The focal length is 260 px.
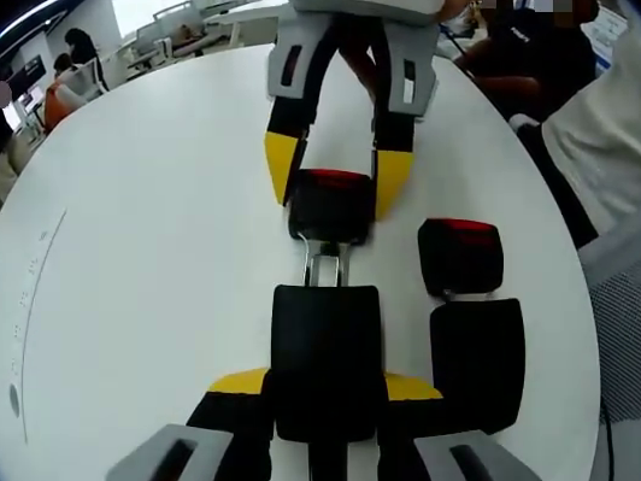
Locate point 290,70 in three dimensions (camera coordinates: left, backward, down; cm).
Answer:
(1.8, -13.0, -10.4)

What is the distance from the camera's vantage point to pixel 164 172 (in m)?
0.200

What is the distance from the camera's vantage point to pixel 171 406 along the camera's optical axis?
0.343 feet

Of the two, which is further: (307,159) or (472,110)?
(472,110)

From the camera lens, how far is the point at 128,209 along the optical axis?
0.590 ft

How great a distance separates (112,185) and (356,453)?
1.017ft

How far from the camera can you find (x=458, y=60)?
0.674m

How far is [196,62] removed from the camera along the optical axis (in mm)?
389

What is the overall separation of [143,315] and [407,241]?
18.2 cm

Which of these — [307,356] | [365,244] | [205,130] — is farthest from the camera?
[205,130]

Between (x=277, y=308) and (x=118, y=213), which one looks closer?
(x=277, y=308)

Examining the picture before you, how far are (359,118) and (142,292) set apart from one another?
0.797ft

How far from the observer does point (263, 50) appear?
38.5 centimetres

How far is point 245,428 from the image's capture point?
0.196 ft

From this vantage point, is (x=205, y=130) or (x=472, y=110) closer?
(x=205, y=130)

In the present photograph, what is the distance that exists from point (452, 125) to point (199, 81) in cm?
37.0

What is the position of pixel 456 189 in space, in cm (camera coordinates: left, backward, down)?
(-11.1, -18.5, -4.2)

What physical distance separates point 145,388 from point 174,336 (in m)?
0.042

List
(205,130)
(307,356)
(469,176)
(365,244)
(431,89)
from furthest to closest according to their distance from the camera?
1. (205,130)
2. (469,176)
3. (365,244)
4. (431,89)
5. (307,356)

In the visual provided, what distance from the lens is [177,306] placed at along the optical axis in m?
0.137

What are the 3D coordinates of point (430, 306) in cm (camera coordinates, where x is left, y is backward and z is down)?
(-6.5, -13.7, 3.9)

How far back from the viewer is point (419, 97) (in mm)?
123

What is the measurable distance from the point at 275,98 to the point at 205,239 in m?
0.103
